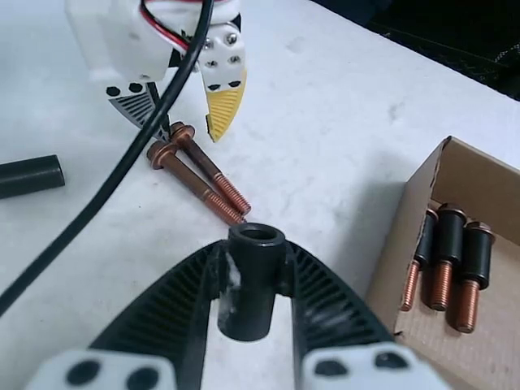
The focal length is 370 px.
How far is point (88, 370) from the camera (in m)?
0.069
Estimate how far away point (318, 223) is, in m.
0.235
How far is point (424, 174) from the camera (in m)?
0.236
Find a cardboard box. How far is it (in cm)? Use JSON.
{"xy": [459, 175], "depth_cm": 24.9}
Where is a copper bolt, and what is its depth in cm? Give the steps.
Pixel: (183, 133)
Opposite edges: (172, 124), (248, 203)
Size in the image = √((248 − 172)² + (203 − 124)²) = 110 px
Real size ≈ 7.1 cm
Distance = focal length × real size ÷ size in the image = 370 × 7.1 ÷ 110 = 23.9 cm
